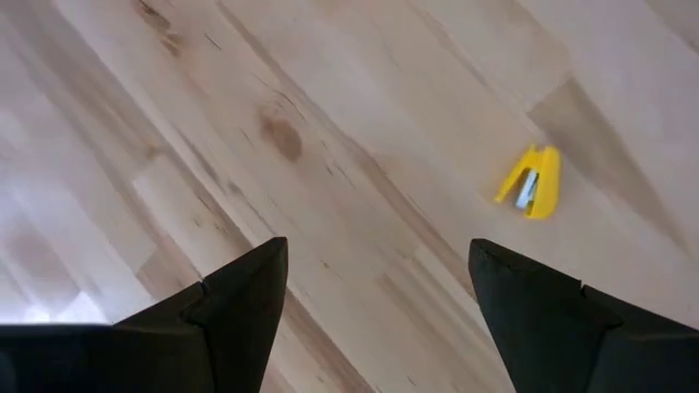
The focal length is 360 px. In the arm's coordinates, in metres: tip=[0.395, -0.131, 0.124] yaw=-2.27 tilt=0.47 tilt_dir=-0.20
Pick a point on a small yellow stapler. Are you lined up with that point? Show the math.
Small yellow stapler: pixel (540, 163)
Spot straight below the gripper: (412, 241)
Offset right in the image: about 0.070 m
Offset up in the image: about 0.043 m
Image right, in the arm's axes = (cos(yaw), sin(yaw)) = (cos(-2.27), sin(-2.27)) = (-0.644, -0.765)
Image up, in the arm's axes = (-sin(yaw), cos(yaw)) = (0.765, -0.644)
Move = offset right * image right + offset up * image up = 0.070 * (-0.644, -0.765) + 0.043 * (0.765, -0.644) = (-0.012, -0.081) m
Goal = tip + move = (0.395, -0.131) + (-0.012, -0.081) = (0.383, -0.212) m
Length of the move = sqrt((-0.012)^2 + (-0.081)^2) = 0.082 m
Lined up (within 0.02 m)? 0.082 >= 0.02, so no
